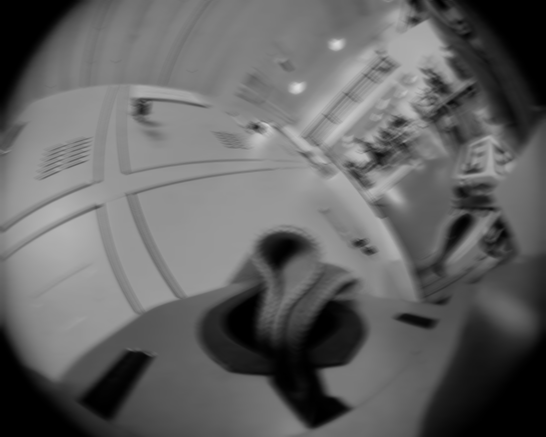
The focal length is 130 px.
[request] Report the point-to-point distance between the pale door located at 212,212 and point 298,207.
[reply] Approximately 16.5cm
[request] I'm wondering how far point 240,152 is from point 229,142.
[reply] Approximately 3.6cm
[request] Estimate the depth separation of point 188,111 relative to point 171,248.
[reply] Approximately 12.5cm
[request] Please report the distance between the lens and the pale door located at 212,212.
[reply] Approximately 12.6cm
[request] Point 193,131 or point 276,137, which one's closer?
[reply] Point 193,131
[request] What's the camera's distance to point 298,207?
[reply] Approximately 24.7cm
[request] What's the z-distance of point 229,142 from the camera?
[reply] Approximately 23.5cm
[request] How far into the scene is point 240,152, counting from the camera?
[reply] Approximately 23.6cm
